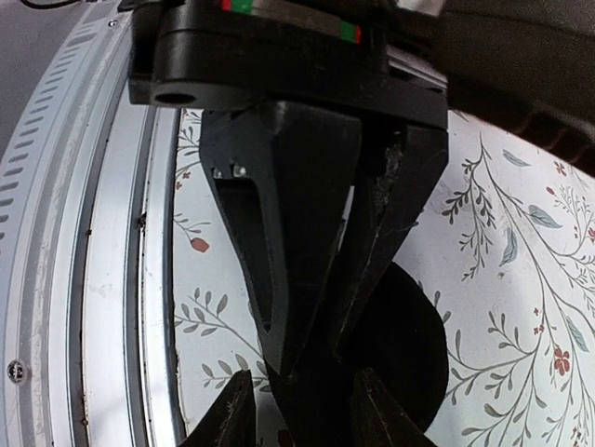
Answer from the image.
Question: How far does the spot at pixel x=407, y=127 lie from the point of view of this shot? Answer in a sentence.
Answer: Along the camera's viewing axis, the spot at pixel x=407, y=127 is 7 centimeters out.

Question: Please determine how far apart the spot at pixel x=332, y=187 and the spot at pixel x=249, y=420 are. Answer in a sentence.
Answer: From the spot at pixel x=332, y=187 to the spot at pixel x=249, y=420 it is 8 centimeters.

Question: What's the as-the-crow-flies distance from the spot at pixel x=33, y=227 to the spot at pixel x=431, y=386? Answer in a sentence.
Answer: The direct distance between the spot at pixel x=33, y=227 and the spot at pixel x=431, y=386 works out to 20 centimeters.

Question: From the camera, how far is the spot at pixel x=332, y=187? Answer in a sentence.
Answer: The distance between the lens and the spot at pixel x=332, y=187 is 6 centimeters.

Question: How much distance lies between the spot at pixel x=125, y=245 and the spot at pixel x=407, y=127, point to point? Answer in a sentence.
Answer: The straight-line distance between the spot at pixel x=125, y=245 and the spot at pixel x=407, y=127 is 13 centimeters.

